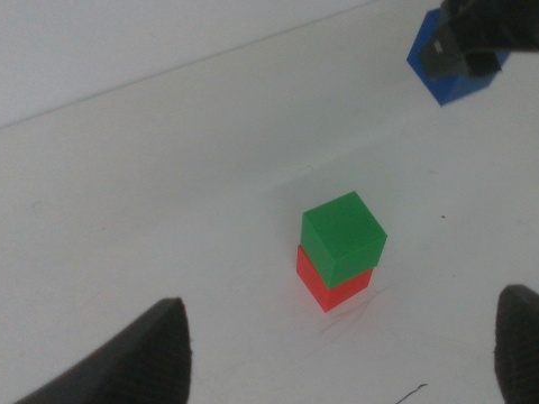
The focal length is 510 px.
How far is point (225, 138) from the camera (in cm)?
61.4
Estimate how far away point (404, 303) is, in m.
0.488
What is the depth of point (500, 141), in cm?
62.8
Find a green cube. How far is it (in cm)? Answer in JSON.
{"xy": [343, 231], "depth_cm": 39.1}
